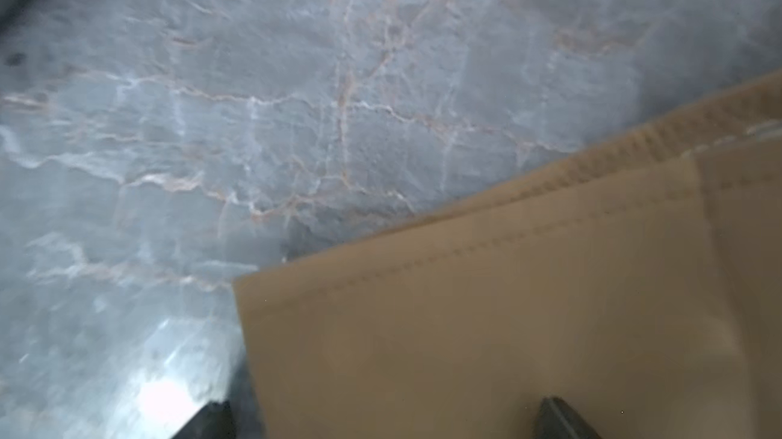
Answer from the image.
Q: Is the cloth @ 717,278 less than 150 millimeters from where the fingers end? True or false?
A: true
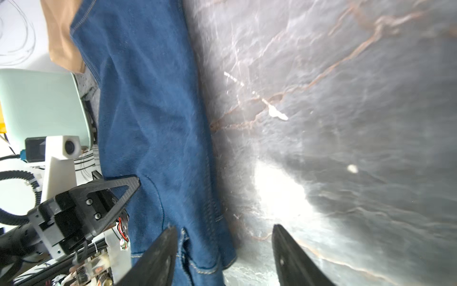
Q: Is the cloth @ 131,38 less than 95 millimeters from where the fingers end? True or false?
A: false
